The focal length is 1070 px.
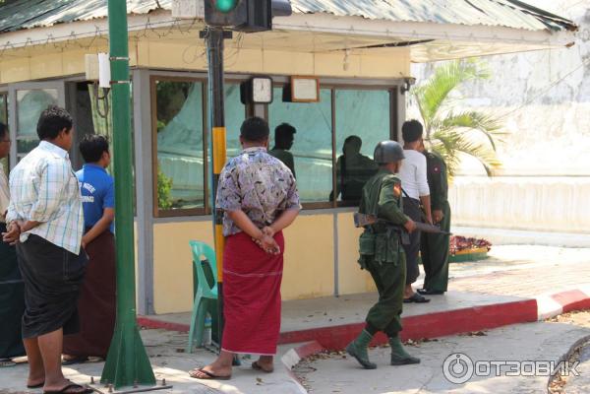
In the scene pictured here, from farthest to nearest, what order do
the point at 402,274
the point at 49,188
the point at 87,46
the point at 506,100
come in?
the point at 506,100, the point at 87,46, the point at 402,274, the point at 49,188

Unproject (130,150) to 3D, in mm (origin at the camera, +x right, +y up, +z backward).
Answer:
(-1087, 308, -7031)

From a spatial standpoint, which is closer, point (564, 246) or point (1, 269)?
point (1, 269)

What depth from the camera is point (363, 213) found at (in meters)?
8.41

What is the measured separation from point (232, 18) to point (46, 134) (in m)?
1.46

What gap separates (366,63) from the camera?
11.6m

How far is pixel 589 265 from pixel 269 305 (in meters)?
8.74

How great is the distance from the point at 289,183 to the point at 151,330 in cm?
277

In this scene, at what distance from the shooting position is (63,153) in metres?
7.00

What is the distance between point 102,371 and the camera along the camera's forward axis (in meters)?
7.32

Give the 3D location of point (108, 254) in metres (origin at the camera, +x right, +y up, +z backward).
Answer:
(-1.38, -0.42, -7.87)

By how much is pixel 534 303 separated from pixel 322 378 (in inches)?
135

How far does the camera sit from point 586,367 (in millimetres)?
8695

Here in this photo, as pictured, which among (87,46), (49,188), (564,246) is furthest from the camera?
(564,246)

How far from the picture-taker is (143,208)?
32.5 feet

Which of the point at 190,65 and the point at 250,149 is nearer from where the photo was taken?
the point at 250,149

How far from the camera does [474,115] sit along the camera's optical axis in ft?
58.9

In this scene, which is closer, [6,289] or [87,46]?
[6,289]

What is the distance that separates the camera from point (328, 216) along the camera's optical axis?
37.1 ft

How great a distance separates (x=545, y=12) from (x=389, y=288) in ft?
14.0

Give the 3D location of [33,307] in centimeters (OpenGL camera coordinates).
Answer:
(-170, -72, -693)

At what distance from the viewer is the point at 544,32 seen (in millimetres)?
10578

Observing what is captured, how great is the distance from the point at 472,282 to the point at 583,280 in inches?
63.0
